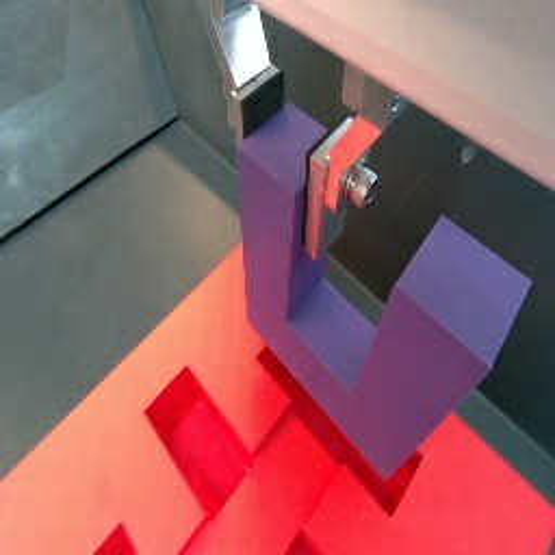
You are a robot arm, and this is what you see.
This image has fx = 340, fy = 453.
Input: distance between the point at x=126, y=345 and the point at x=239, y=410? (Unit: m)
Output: 0.134
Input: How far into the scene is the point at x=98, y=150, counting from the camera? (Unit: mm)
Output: 387
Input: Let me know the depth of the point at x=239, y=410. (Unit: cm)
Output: 20.8
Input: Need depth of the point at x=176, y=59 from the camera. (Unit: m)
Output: 0.402
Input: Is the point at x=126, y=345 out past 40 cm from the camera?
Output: No
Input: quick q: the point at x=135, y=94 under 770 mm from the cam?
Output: Yes
